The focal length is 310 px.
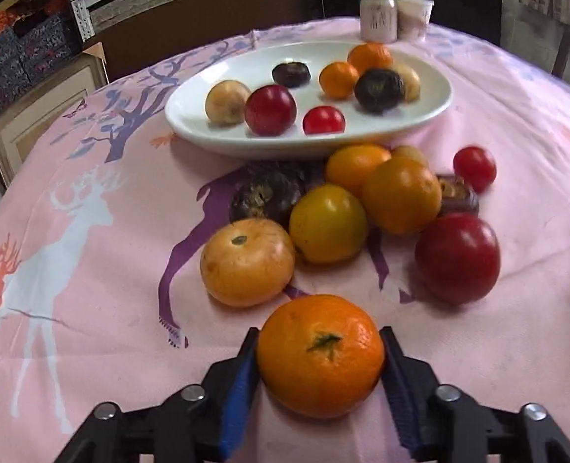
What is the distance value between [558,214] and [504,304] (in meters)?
0.098

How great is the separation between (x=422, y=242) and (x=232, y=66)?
303 mm

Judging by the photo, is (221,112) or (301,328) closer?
(301,328)

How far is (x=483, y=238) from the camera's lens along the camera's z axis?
0.348 ft

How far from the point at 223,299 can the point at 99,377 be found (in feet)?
0.271

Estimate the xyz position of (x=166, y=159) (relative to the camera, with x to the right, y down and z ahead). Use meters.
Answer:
(-0.103, -0.063, 0.244)

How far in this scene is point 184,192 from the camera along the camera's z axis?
21.0 cm

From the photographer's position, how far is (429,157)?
0.198 metres

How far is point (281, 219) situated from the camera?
156 millimetres

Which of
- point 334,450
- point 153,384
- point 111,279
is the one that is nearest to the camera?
point 334,450

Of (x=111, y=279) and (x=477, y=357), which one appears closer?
(x=477, y=357)

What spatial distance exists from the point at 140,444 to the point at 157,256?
0.125m

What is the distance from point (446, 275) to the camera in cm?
10.9

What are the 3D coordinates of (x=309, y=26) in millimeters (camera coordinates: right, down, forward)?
(38, -445, 550)

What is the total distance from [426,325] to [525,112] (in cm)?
28.8

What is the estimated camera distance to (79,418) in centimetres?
10.7

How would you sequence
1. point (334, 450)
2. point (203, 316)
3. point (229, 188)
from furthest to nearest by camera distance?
point (229, 188)
point (203, 316)
point (334, 450)

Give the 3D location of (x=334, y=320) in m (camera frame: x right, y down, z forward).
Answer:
(0.015, 0.028, 0.093)

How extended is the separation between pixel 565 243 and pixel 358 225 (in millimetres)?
140

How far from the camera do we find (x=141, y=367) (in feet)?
0.412

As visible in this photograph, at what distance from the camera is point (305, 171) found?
0.656 feet

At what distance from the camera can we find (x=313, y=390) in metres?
0.084

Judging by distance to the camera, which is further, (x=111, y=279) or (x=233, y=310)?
(x=111, y=279)
